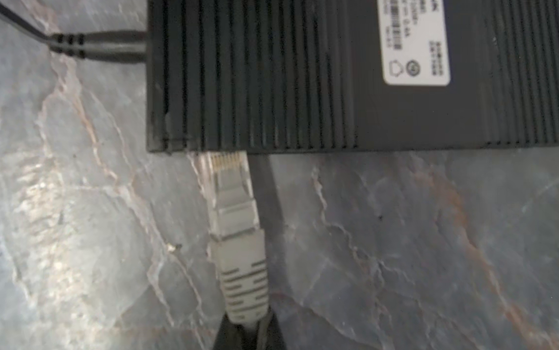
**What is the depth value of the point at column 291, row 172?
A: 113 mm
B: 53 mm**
A

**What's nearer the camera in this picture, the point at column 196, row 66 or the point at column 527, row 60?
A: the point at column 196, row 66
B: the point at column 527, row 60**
A

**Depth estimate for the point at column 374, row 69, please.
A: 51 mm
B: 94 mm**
B

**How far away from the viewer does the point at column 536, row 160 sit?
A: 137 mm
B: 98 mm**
A

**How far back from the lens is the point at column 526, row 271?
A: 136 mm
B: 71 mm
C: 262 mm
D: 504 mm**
A

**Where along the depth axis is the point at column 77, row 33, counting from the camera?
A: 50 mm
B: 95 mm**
B

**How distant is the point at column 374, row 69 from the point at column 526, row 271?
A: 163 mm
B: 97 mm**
B

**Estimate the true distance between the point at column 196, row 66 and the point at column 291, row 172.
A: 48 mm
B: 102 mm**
A

